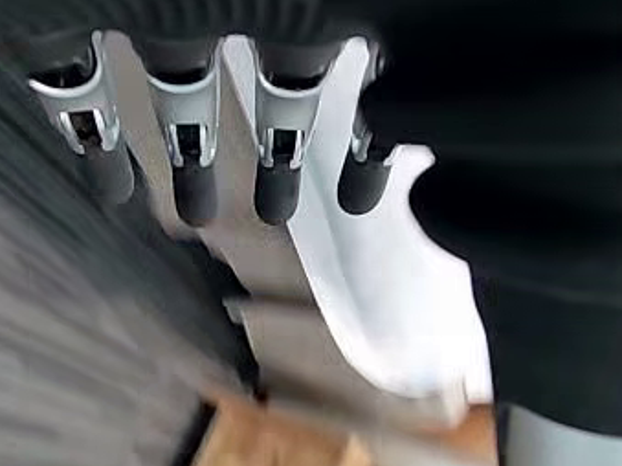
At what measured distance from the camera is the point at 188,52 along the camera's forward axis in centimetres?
12.4

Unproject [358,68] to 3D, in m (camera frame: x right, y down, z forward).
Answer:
(0.029, -0.103, 0.399)

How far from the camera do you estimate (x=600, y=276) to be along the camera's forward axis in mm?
71

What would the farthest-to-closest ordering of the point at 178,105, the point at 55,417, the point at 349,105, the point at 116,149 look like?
the point at 55,417 > the point at 349,105 > the point at 116,149 > the point at 178,105

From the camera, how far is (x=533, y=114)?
0.217ft

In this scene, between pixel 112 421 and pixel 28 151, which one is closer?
pixel 28 151

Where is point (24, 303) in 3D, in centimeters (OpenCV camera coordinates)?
(-44.2, 10.7, 85.6)

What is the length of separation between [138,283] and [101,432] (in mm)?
309

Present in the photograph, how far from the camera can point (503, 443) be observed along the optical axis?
11.1cm

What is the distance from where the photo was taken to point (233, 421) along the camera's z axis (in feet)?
4.600

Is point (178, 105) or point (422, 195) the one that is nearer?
point (422, 195)

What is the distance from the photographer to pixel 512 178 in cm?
7.5

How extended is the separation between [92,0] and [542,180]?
0.200 feet

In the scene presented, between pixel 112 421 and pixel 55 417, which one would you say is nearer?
pixel 55 417

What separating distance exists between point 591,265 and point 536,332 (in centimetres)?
1.8

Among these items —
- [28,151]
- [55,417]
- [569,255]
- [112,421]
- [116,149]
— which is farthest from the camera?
[112,421]

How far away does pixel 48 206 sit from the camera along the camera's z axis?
2.837 ft

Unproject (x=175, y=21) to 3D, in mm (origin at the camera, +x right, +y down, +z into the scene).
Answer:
(-19, -29, 85)

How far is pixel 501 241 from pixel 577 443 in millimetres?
42

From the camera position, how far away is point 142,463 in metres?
1.206

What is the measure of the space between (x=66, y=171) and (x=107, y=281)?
0.701 ft

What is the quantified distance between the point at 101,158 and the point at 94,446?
3.427 feet

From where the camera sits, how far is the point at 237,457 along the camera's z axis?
1.353 meters
